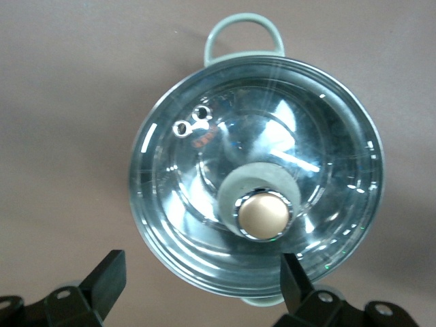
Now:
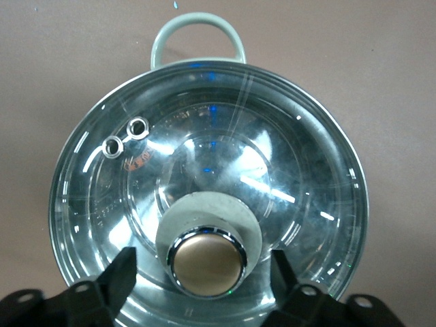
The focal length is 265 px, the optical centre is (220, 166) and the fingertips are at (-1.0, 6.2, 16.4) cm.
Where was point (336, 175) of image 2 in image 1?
[358, 147]
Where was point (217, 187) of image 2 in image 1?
[252, 159]
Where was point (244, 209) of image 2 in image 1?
[287, 175]
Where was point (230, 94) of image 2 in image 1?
[264, 79]
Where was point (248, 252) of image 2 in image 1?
[291, 207]
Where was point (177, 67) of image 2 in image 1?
[229, 61]
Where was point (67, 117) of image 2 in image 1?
[115, 101]
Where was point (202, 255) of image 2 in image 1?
[260, 209]
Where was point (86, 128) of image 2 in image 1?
[158, 113]
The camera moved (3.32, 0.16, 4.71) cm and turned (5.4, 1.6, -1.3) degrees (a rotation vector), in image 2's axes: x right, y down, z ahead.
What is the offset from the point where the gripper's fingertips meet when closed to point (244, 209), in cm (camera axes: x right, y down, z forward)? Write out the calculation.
In image 1: (287, 175)
Lens distortion: small
With the camera's turn undone = (287, 175) rotated by (-5.4, -1.6, 1.3) degrees = (279, 201)
Disparity in x = 279 - 244 = 35 px
Pixels from centre = 279 - 220 = 59 px
Depth = (focal length × move right - pixels from centre × move ahead) / disparity = (265 × 3.32 - 59 × 4.71) / 35 = (879.8 - 277.89) / 35 = 601.91 / 35 = 17.2 cm
Right of the camera = (x - centre x) × depth / focal length = (244 - 220) × 17.2 / 265 = 1.6 cm
Down from the camera = (y - centre y) × depth / focal length = (209 - 166) × 17.2 / 265 = 2.8 cm
Offset = (right, down, depth) - fingertips = (1.6, 2.8, 17.2) - (-1.0, 6.2, 16.4) = (2.6, -3.4, 0.8) cm
Between the fingers? no
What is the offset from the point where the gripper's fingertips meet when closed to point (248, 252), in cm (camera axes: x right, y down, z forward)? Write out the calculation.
In image 1: (291, 207)
Lens distortion: small
With the camera's turn undone = (291, 207) rotated by (-5.4, -1.6, 1.3) degrees = (283, 234)
Disparity in x = 283 - 248 = 35 px
Pixels from centre = 283 - 220 = 63 px
Depth = (focal length × move right - pixels from centre × move ahead) / disparity = (265 × 3.32 - 63 × 4.71) / 35 = (879.8 - 296.73) / 35 = 583.07 / 35 = 16.7 cm
Right of the camera = (x - centre x) × depth / focal length = (248 - 220) × 16.7 / 265 = 1.8 cm
Down from the camera = (y - centre y) × depth / focal length = (252 - 166) × 16.7 / 265 = 5.4 cm
Offset = (right, down, depth) - fingertips = (1.8, 5.4, 16.7) - (-1.0, 6.2, 16.4) = (2.8, -0.8, 0.3) cm
Between the fingers? maybe
